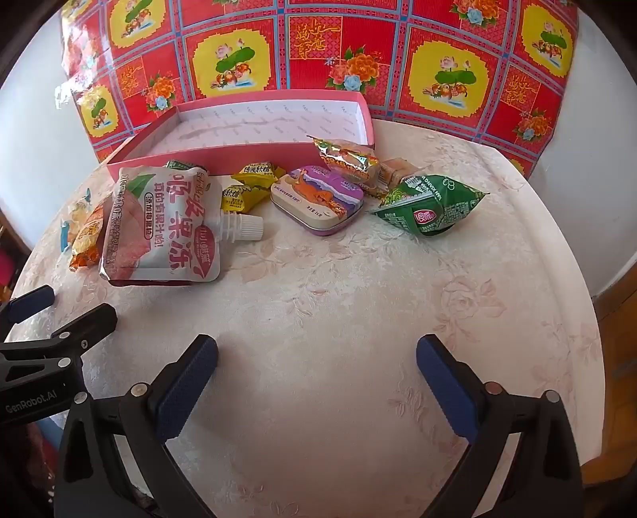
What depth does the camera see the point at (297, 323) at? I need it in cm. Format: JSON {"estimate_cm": 12}
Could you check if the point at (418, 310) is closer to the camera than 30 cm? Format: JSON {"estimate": true}
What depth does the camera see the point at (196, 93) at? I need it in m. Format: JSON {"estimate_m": 0.26}
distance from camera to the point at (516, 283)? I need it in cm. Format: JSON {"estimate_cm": 13}
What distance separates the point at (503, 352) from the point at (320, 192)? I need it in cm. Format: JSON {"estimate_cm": 15}
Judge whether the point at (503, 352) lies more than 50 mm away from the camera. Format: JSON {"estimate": true}
